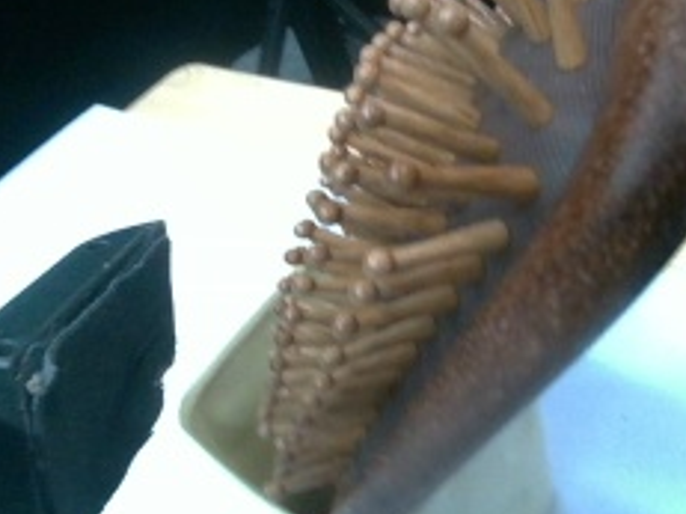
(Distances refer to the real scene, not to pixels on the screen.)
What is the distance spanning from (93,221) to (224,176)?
3.80 inches

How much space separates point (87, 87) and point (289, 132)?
933 mm

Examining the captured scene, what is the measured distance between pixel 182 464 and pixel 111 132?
0.321m

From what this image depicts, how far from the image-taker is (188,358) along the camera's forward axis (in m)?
0.343

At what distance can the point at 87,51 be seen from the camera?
1223 mm

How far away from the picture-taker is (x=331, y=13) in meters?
1.439

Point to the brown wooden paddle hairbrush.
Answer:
(518, 209)

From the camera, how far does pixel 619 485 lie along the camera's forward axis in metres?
0.236

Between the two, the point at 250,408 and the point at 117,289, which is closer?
the point at 117,289

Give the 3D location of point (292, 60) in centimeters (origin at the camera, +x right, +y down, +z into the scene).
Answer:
(-12.3, -48.3, 157.3)

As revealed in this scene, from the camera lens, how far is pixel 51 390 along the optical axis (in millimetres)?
67

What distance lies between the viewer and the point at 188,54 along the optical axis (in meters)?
1.411

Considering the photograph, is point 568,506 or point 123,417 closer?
point 123,417

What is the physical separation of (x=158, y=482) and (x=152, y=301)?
0.790 feet

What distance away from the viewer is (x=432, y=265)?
0.081m

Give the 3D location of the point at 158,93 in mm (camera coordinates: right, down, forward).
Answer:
(-164, -146, 576)

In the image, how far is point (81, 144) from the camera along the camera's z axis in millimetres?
530
